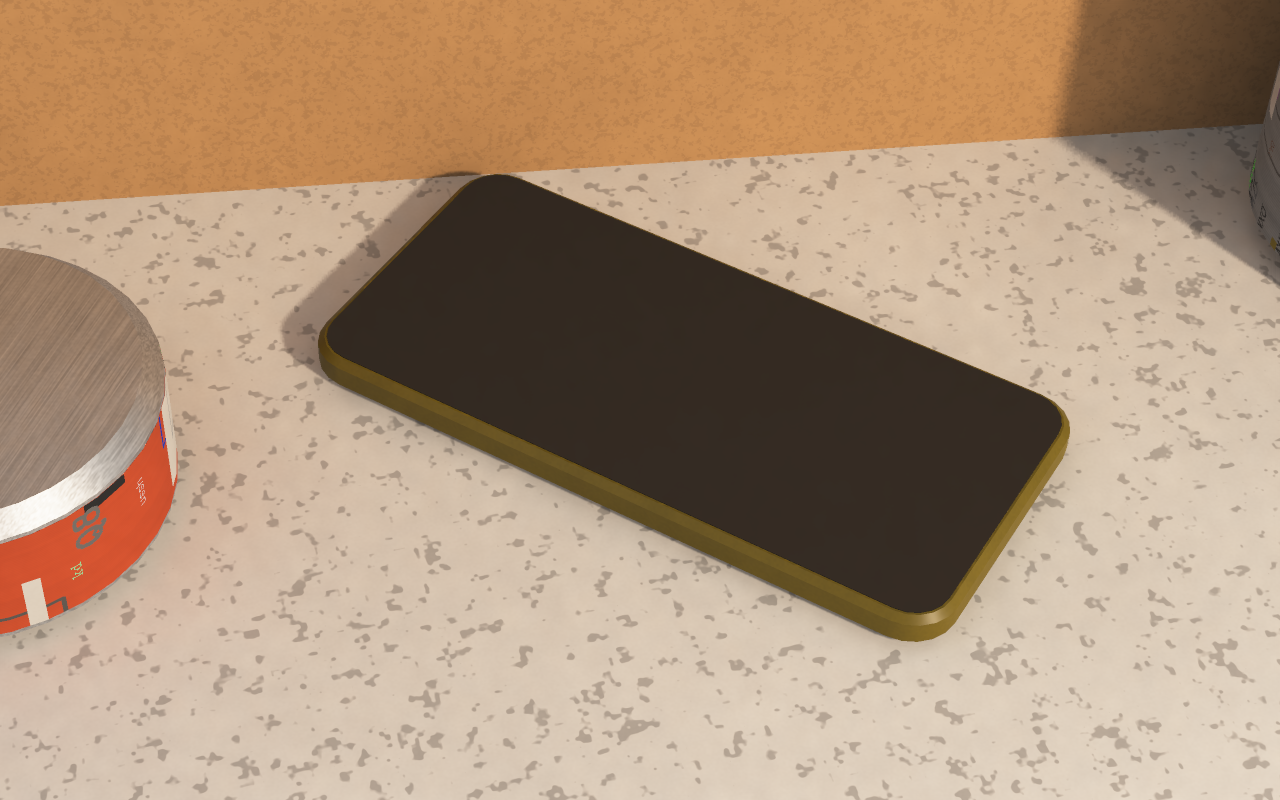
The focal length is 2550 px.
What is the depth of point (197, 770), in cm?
48.0
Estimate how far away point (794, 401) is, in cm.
54.2
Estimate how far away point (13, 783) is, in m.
0.477
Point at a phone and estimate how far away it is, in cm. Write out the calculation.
Pixel: (702, 402)
Endpoints: (395, 254), (1010, 536)
Size in pixels = sqrt((1010 - 395)^2 + (536 - 254)^2) = 677 px
Real size: about 15.2 cm
Depth = focal length * real size / size in pixels = 2550 * 15.2 / 677 = 57.3 cm
